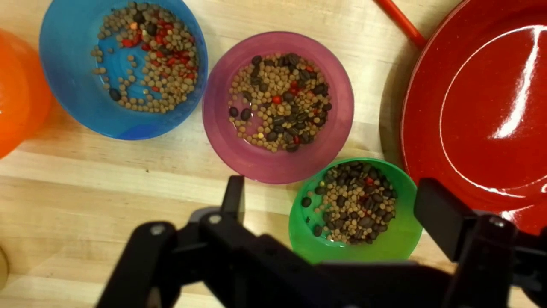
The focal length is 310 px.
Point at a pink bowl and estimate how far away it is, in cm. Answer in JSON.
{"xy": [282, 167], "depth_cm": 28.3}
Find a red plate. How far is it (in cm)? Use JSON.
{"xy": [473, 125], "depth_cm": 30.1}
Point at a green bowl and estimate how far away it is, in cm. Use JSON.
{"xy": [395, 243], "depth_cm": 29.7}
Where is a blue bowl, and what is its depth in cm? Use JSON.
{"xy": [73, 19], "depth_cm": 24.6}
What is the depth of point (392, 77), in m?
0.29
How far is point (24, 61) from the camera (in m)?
0.23
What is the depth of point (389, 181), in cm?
29.5
